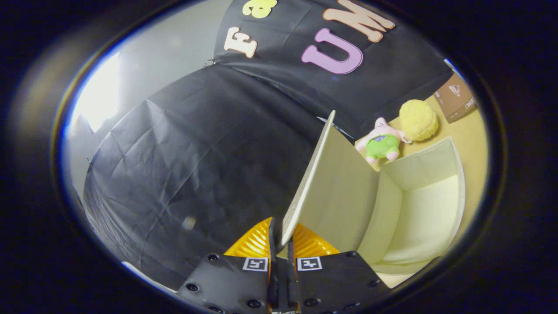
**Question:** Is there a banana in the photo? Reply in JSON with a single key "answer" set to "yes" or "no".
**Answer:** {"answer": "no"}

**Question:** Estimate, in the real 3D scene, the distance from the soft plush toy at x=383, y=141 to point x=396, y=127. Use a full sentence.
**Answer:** The vector from the soft plush toy at x=383, y=141 to point x=396, y=127 has a length of 0.262 meters.

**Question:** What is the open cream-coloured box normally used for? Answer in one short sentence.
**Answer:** It is normally used for storing or holding things.

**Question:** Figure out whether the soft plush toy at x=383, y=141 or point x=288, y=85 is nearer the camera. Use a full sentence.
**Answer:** Between point x=288, y=85 and the soft plush toy at x=383, y=141, the one more in the foreground is the soft plush toy at x=383, y=141.

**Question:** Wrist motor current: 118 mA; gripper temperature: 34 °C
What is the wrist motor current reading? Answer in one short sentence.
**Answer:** The wrist motor current is 118 mA.

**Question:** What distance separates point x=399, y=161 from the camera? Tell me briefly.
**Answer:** The camera is separated from point x=399, y=161 by 0.242 meters.

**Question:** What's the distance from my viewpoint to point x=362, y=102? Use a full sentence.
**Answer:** In this image, the depth of point x=362, y=102 is roughly 0.682 meters.

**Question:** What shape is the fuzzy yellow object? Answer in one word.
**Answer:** Round

